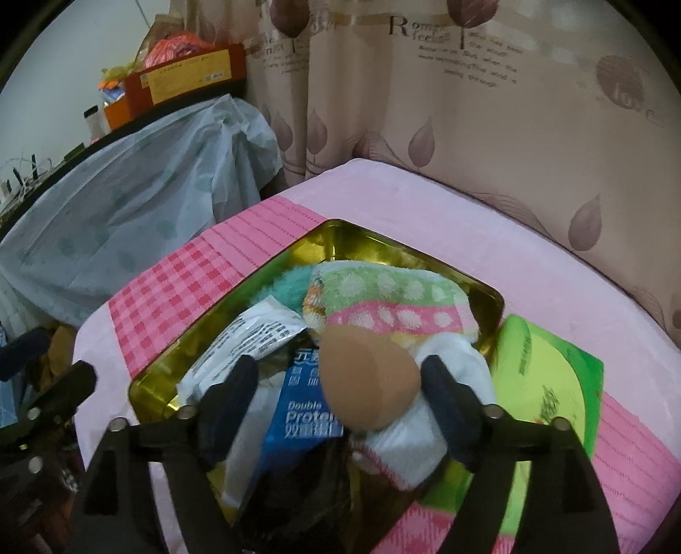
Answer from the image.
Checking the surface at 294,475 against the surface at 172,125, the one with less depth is the surface at 294,475.
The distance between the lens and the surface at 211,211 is 631 millimetres.
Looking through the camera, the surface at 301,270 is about 225 millimetres away.
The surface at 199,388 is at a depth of 137 millimetres.
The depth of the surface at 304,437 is 108 millimetres.
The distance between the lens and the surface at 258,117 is 633 millimetres.
